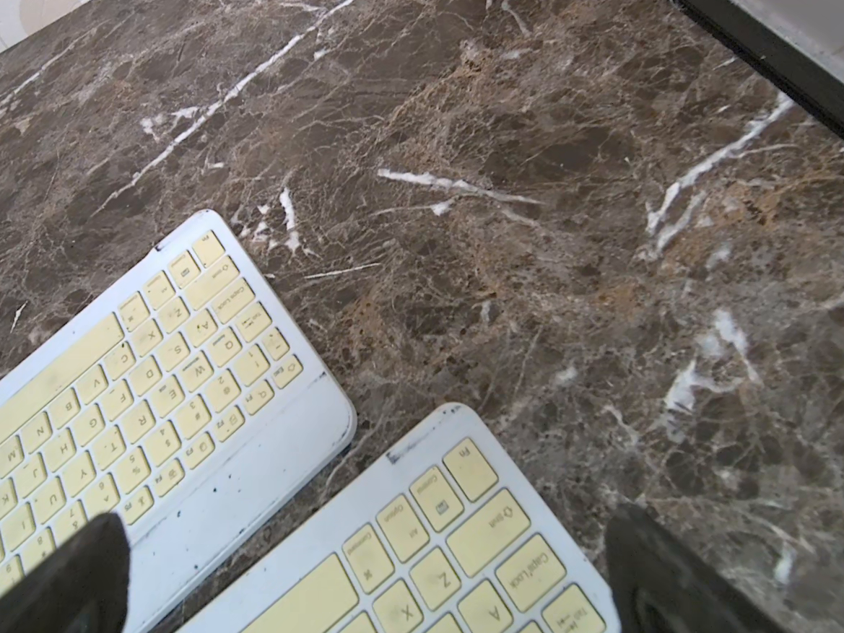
Query: State the lateral offset of the white keyboard seen at (173, 413) with respect to the gripper tips.
Result: Left 9.2 centimetres
Query: Forward gap along the gripper's pointing direction between gripper tips and the white keyboard seen at (173, 413)?
Result: Approximately 11.0 centimetres
